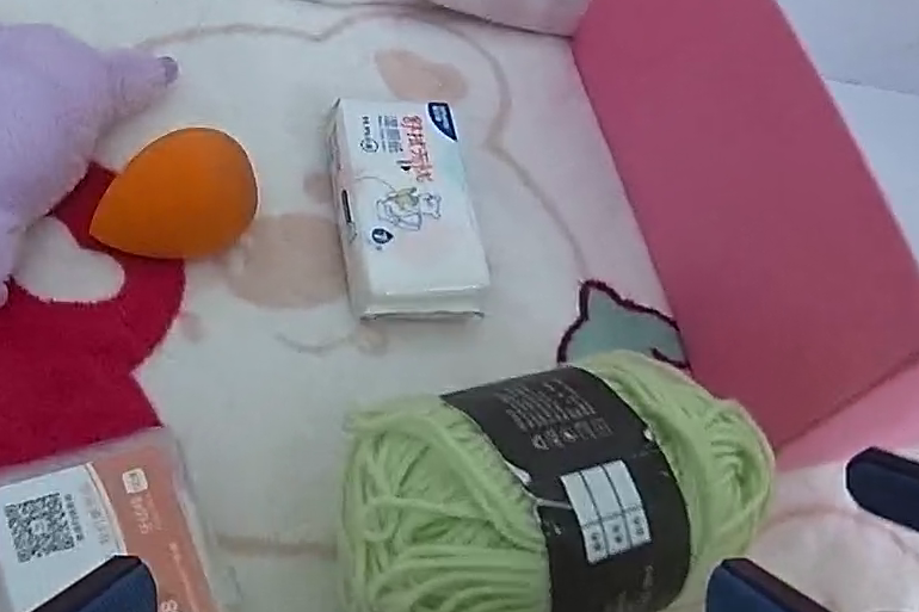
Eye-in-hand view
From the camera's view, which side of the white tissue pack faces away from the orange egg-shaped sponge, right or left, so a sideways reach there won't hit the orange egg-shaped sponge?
right

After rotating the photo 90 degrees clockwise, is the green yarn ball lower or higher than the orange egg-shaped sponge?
lower

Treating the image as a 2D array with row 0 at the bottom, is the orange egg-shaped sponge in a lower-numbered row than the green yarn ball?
no

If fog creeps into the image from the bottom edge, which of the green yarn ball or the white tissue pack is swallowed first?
the green yarn ball

